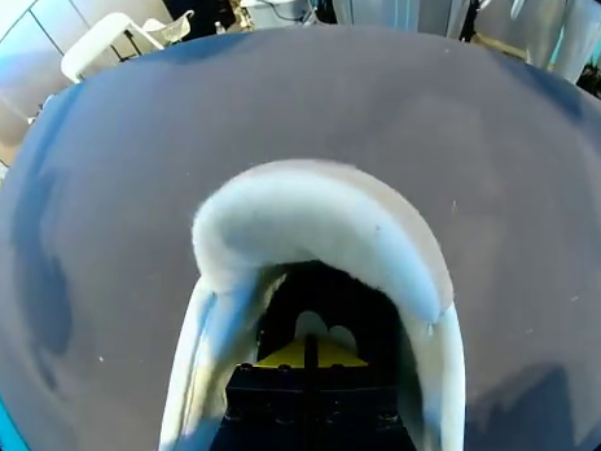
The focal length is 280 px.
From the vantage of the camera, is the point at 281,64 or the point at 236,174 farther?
the point at 281,64

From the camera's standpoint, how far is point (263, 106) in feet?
0.721

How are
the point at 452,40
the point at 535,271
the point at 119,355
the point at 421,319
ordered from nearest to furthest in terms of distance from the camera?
1. the point at 421,319
2. the point at 535,271
3. the point at 119,355
4. the point at 452,40

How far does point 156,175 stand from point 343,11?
0.625m

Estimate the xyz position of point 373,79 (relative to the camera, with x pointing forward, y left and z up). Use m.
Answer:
(0.213, -0.063, 0.130)

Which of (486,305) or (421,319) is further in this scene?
(486,305)

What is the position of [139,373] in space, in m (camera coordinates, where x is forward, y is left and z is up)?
(0.148, 0.116, -0.103)

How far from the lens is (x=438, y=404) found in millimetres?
51

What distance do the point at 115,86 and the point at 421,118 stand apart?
1.437 ft

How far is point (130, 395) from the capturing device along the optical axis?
142 millimetres

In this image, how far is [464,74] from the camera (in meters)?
0.202

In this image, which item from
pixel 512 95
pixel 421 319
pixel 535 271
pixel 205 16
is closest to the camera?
pixel 421 319

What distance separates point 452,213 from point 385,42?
8.14 inches

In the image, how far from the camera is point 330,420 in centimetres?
6.1

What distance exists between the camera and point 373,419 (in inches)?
2.37

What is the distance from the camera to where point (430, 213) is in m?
0.157

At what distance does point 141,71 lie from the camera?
31.6cm

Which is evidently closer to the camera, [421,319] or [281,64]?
[421,319]

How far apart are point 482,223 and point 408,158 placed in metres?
0.067

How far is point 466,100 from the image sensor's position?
18.8 centimetres

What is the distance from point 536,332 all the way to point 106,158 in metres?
0.413

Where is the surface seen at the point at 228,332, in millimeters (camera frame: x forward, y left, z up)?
(71, 20, -30)

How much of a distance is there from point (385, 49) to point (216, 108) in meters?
0.178
